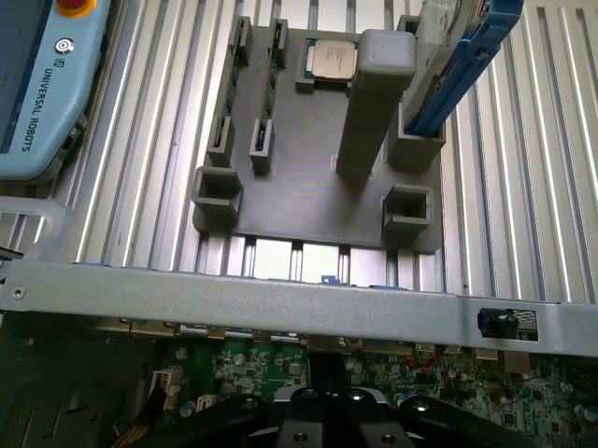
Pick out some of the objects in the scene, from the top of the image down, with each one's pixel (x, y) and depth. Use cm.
blue Universal Robots tablet: [457, 40], 21.5 cm
blue Universal Robots tablet: [49, 49], 32.3 cm
blue plastic tool: [475, 51], 20.7 cm
computer processor chip: [332, 60], 34.6 cm
green circuit board: [540, 404], 25.0 cm

